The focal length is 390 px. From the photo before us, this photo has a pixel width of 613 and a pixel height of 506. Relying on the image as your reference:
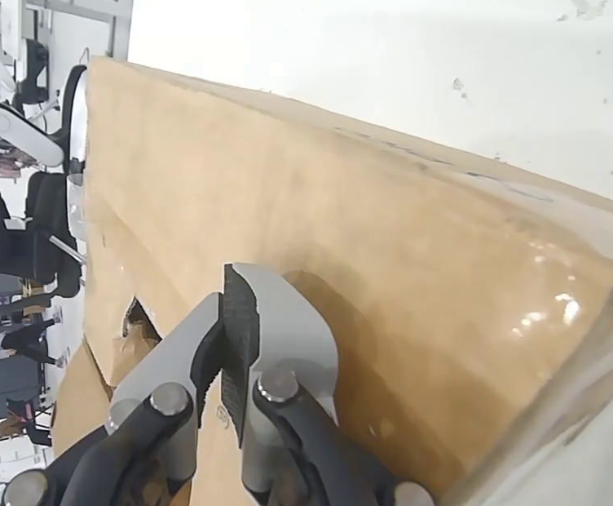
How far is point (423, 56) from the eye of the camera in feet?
0.840

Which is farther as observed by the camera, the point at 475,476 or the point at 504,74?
the point at 504,74

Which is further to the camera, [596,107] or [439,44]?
[439,44]

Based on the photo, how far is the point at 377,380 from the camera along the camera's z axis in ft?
0.314

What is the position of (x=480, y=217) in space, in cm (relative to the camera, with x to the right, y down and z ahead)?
(3.0, -0.6, 7.7)

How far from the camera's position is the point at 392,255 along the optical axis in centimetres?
9.1

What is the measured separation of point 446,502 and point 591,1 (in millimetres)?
218

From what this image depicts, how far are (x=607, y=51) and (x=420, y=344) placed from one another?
0.182 m

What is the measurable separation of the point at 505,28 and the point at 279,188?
174 millimetres

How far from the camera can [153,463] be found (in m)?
0.069

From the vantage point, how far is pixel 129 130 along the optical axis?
0.701 ft

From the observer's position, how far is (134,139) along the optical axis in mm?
209

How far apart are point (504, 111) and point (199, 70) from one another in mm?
361

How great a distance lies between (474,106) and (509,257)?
18.9 centimetres

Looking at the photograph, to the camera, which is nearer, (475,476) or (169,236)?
(475,476)

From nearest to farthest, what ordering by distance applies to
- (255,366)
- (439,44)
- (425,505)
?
(425,505), (255,366), (439,44)

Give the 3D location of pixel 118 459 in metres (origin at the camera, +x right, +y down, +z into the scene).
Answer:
(-0.034, 0.038, 0.063)

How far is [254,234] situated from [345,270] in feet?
0.133

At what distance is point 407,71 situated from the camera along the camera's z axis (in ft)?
0.868

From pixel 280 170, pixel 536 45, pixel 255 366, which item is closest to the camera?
pixel 255 366

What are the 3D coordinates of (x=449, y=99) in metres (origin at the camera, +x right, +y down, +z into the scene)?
(0.078, -0.086, 0.245)

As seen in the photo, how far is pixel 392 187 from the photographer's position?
0.092 metres

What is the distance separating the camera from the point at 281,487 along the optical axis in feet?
0.263
